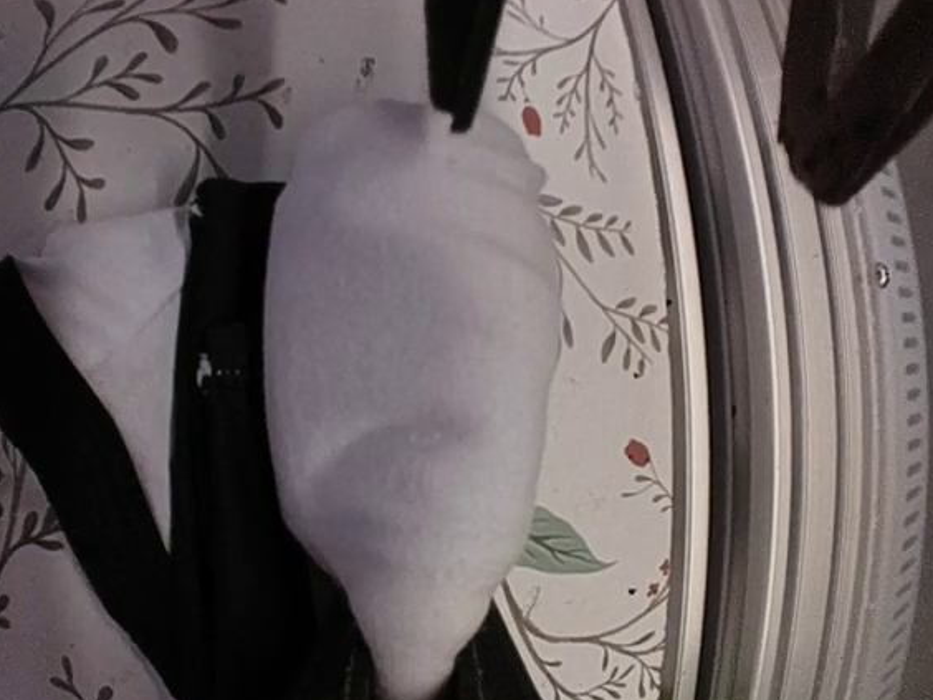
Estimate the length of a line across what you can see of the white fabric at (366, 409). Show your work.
Actual size ≈ 3.9 cm
Opposite edges: (268, 406), (545, 416)
Size in pixels = √((545 - 268)² + (416 - 406)²) = 277 px
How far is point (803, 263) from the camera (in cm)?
15.9
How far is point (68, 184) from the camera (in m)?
0.102
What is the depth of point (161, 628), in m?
0.093
